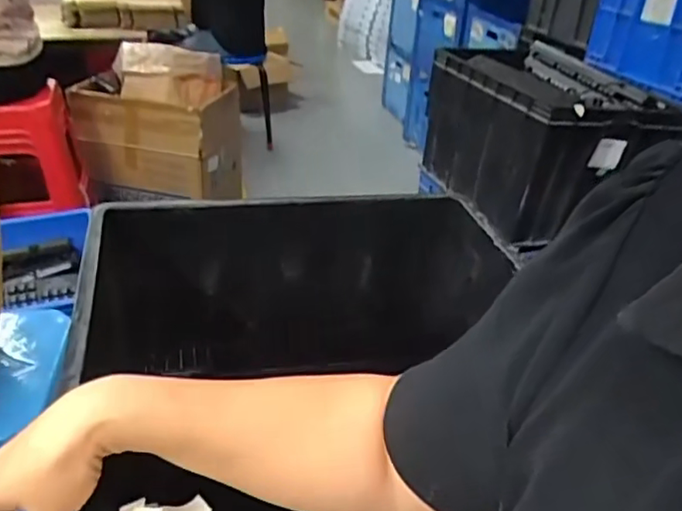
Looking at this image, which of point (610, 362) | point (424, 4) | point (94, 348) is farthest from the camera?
point (424, 4)

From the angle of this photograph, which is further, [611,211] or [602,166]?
[602,166]

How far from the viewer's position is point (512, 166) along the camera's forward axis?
1444 millimetres

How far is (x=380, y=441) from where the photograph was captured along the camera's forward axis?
15.64 inches

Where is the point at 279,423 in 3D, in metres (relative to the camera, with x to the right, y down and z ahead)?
(-0.040, 0.110, 0.394)

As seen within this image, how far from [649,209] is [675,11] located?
1.439 m

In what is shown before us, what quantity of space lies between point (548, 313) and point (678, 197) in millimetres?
63

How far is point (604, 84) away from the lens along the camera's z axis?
150.0 centimetres

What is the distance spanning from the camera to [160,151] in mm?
1974

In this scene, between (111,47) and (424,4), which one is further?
(424,4)

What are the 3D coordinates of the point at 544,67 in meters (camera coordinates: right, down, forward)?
(0.548, -0.507, 1.632)

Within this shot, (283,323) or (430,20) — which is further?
(430,20)

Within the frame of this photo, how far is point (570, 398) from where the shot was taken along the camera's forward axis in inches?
8.65

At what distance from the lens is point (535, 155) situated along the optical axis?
134.0cm

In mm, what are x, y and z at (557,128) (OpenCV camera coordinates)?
(464, -272, 1302)

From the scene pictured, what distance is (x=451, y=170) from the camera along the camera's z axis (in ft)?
5.461

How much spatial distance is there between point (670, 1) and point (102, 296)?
1.383 m

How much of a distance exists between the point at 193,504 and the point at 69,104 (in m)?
1.897

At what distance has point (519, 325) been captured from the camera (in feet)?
0.854

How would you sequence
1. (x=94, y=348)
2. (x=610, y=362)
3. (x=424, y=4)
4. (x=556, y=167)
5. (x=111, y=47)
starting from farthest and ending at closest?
(x=424, y=4)
(x=111, y=47)
(x=556, y=167)
(x=94, y=348)
(x=610, y=362)

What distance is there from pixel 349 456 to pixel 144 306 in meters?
0.556

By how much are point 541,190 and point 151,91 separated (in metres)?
1.307

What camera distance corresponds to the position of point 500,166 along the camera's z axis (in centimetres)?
152.4
